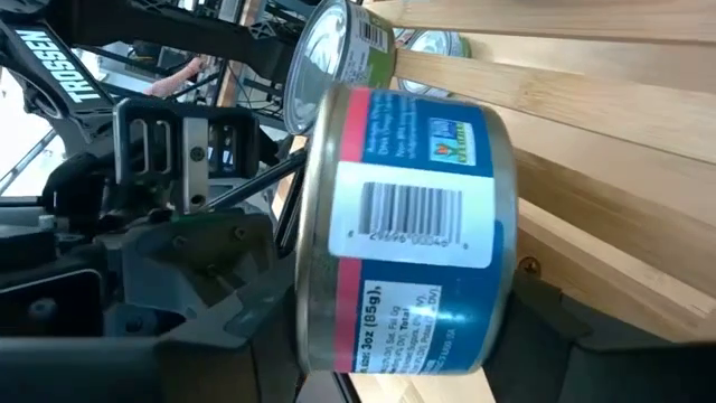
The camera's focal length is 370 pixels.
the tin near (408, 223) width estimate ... 45 millimeters
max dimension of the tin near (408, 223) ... 67 millimeters
